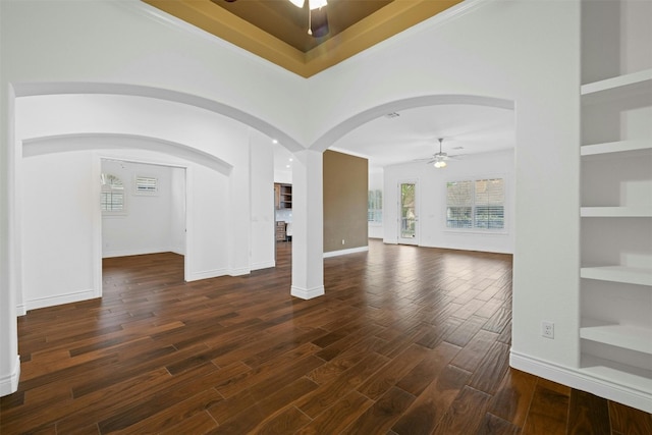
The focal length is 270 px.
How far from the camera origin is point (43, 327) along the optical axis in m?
3.01

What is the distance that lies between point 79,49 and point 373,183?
11.3 m

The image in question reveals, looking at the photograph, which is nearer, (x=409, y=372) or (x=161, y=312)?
(x=409, y=372)

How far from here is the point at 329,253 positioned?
772cm

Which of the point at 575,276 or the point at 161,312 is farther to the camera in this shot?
the point at 161,312

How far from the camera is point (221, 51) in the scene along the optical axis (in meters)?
2.89

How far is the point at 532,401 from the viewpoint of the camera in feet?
5.80

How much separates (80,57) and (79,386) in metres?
2.51

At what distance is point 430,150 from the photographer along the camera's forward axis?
7945mm

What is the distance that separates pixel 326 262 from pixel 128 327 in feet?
14.5

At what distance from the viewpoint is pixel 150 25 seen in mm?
2439

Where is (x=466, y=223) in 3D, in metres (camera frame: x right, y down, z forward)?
(4.61, 0.20, 8.90)

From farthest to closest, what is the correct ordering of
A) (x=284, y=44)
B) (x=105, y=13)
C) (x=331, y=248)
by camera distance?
(x=331, y=248) > (x=284, y=44) > (x=105, y=13)

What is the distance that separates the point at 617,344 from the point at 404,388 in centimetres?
141

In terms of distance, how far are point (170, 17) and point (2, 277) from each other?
2.47 m

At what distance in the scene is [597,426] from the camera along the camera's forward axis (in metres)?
1.57

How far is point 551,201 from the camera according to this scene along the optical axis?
1991 millimetres

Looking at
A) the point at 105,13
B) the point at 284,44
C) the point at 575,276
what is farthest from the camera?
the point at 284,44

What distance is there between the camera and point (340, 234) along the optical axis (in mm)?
8117

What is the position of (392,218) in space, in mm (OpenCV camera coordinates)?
(2596, 40, 10516)

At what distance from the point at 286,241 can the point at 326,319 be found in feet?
28.3

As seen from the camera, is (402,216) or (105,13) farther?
(402,216)

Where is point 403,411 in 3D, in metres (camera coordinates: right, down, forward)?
(0.49, 1.22, 1.71)
